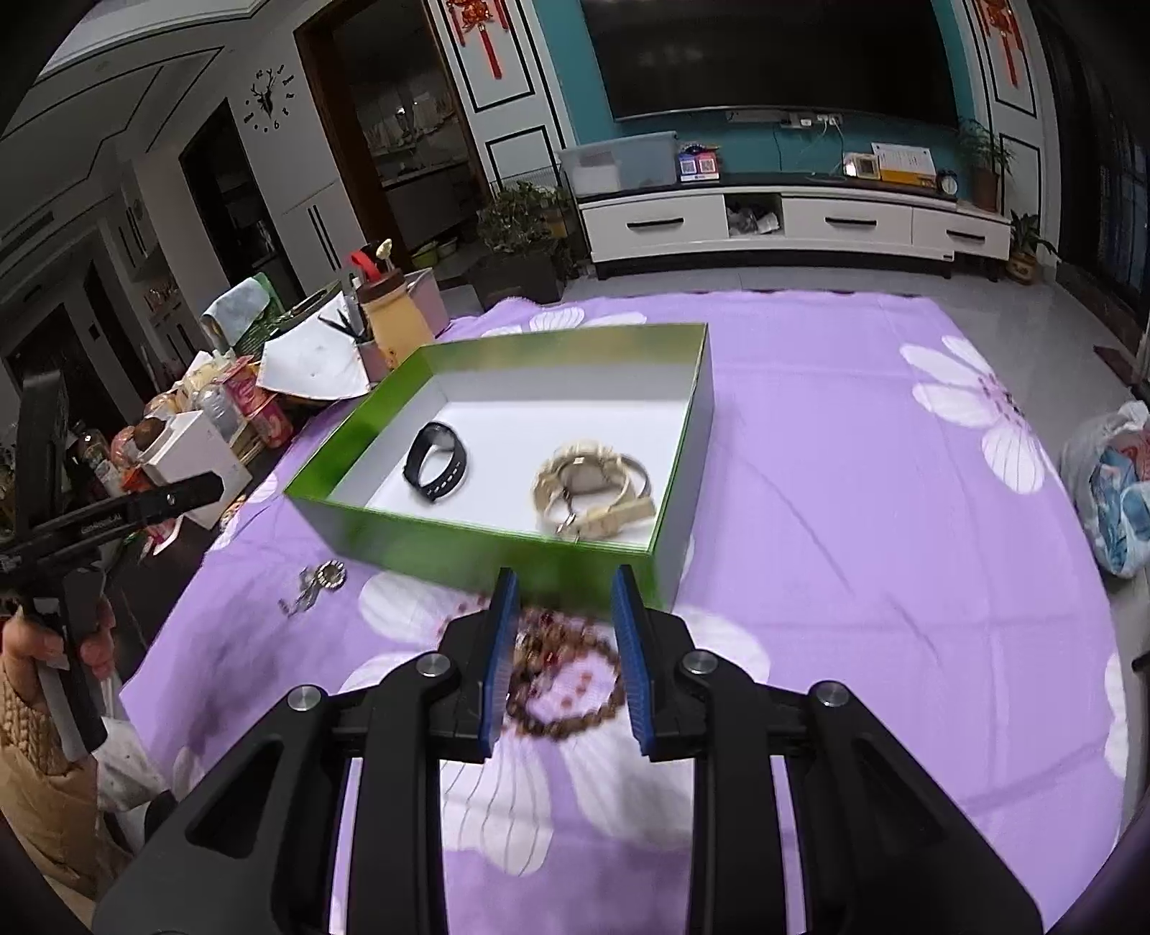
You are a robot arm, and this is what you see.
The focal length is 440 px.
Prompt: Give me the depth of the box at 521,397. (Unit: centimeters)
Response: About 41.2cm.

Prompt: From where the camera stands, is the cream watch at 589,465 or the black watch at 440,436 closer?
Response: The cream watch.

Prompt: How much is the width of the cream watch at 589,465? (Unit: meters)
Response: About 0.080m.

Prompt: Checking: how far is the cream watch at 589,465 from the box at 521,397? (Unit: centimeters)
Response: About 15.4cm.

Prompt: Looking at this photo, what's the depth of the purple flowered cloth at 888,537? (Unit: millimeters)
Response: About 214mm.

